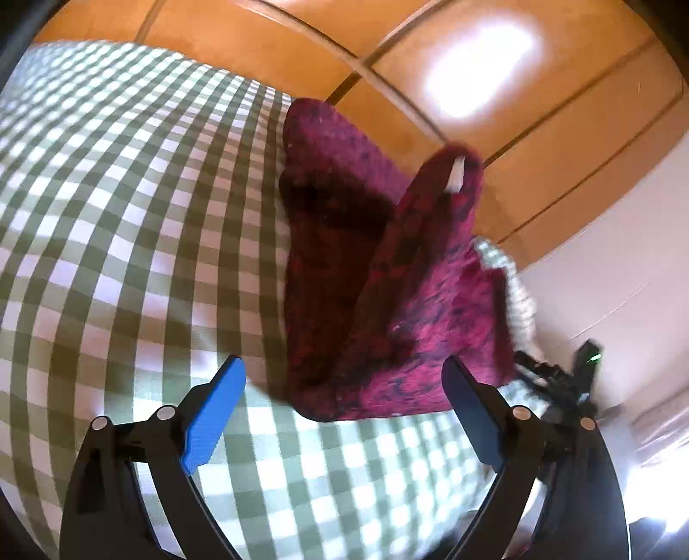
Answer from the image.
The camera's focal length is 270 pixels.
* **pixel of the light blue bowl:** Not found
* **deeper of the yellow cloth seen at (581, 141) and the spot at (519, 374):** Not visible
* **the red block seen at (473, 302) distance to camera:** Not in the image
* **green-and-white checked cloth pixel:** (128, 215)
